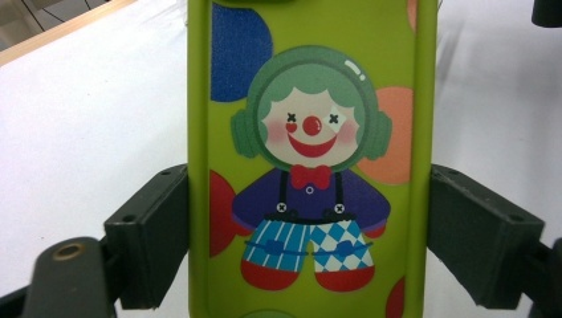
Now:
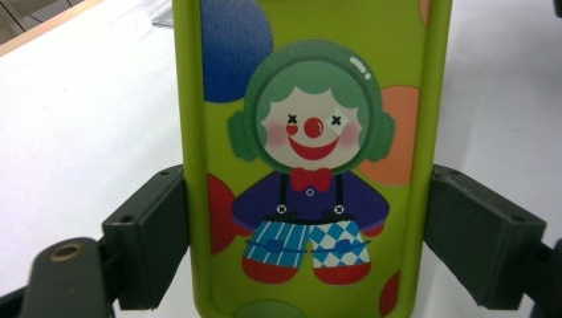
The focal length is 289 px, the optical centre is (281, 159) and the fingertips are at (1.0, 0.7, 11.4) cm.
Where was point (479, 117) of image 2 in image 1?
[485, 126]
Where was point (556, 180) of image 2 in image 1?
[554, 183]
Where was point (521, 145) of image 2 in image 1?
[523, 151]
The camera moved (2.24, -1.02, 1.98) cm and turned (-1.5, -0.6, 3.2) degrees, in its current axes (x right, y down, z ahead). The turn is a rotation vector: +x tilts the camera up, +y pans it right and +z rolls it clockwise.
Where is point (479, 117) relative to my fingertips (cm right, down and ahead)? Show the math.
Match in image 1: (485, 126)
Lens distortion: small
Corrected for the turn = (485, 126) rotated by (1.5, 0.6, -3.2) degrees = (488, 106)
Parallax in y = 106 - 117 = -11 px
Pixels from centre = 106 - 159 = -53 px
Depth = (focal length · move down - pixels from centre · move ahead) / parallax = (289 · (-1.02) - (-53) · 1.98) / (-11) = (-294.78 - (-104.94)) / (-11) = -189.84 / (-11) = 17.3 cm
Right of the camera = (x - centre x) · depth / focal length = (479 - 281) · 17.3 / 289 = 11.9 cm
Down from the camera = (y - centre y) · depth / focal length = (117 - 159) · 17.3 / 289 = -2.5 cm
Offset = (right, down, depth) - fingertips = (11.9, -2.5, 17.3) - (1.0, 0.7, 11.4) = (10.9, -3.2, 5.9) cm
Between the fingers? no
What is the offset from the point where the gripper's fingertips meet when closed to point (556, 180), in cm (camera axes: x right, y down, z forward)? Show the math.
Match in image 1: (554, 183)
Lens distortion: small
Corrected for the turn = (554, 183) rotated by (1.5, 0.6, -3.2) degrees = (560, 160)
Parallax in y = 160 - 180 = -20 px
Pixels from centre = 160 - 159 = 1 px
Depth = (focal length · move down - pixels from centre · move ahead) / parallax = (289 · (-1.02) - 1 · 1.98) / (-20) = (-294.78 - 1.98) / (-20) = -296.76 / (-20) = 14.8 cm
Right of the camera = (x - centre x) · depth / focal length = (556 - 281) · 14.8 / 289 = 14.1 cm
Down from the camera = (y - centre y) · depth / focal length = (180 - 159) · 14.8 / 289 = 1.1 cm
Offset = (right, down, depth) - fingertips = (14.1, 1.1, 14.8) - (1.0, 0.7, 11.4) = (13.1, 0.4, 3.4) cm
Between the fingers? no
